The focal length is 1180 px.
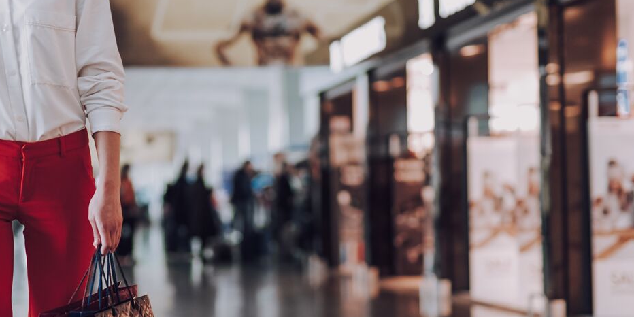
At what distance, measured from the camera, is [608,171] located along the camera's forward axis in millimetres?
8853

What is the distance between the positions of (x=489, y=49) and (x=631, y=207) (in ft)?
10.3

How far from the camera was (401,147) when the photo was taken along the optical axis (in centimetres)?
1367

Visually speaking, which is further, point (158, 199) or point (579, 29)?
point (158, 199)

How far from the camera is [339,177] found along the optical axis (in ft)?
51.8

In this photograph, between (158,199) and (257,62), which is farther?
(158,199)

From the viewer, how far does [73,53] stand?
2.45 m

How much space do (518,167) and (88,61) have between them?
8670 mm

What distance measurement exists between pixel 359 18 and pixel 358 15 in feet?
0.72

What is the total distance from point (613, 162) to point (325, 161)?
8370 mm

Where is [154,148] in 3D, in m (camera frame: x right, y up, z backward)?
(-7.39, 0.44, -53.86)

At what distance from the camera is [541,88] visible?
9.17 m

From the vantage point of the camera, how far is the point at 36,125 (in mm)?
2358

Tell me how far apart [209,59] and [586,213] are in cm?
605

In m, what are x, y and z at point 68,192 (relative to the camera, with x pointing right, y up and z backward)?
(-0.51, -0.07, -2.41)

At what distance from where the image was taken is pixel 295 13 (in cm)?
1386

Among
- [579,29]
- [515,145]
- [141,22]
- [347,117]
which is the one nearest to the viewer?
[579,29]

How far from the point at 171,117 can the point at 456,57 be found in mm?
36607

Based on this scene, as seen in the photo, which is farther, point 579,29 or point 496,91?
point 496,91

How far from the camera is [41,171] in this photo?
7.78 ft

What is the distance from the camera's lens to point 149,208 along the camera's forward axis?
48955 millimetres

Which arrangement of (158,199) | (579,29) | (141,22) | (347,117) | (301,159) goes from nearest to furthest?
(579,29)
(141,22)
(347,117)
(301,159)
(158,199)

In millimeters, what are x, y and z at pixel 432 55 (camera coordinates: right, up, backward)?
(1157, 1032, -11922)
